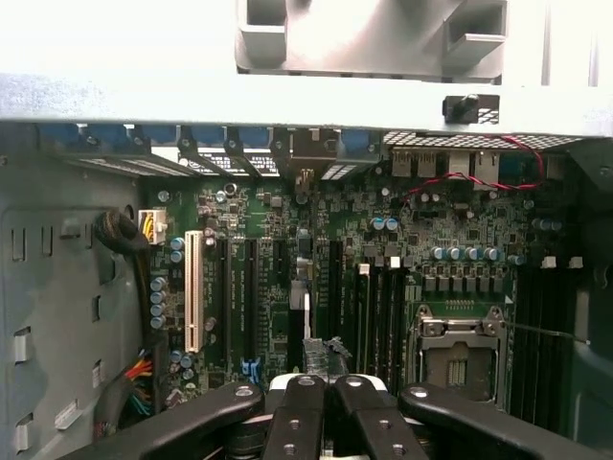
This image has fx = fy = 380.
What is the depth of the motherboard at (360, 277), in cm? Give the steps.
Real span ≈ 27.3 cm
Endpoints: (151, 271), (515, 282)
Apparent span = √((515 - 151)² + (282 - 271)²) = 364 px
Depth = focal length · real span / apparent span = 380 · 27.3 / 364 = 28.5 cm
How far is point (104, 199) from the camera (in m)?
0.223
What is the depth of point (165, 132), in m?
0.154
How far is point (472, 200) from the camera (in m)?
0.280
